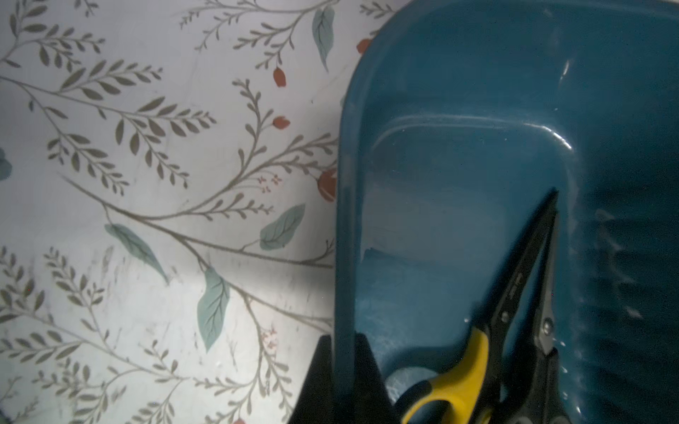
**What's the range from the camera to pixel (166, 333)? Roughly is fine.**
~124 millimetres

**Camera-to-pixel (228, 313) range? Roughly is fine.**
~127 millimetres

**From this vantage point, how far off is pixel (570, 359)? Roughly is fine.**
~139 millimetres

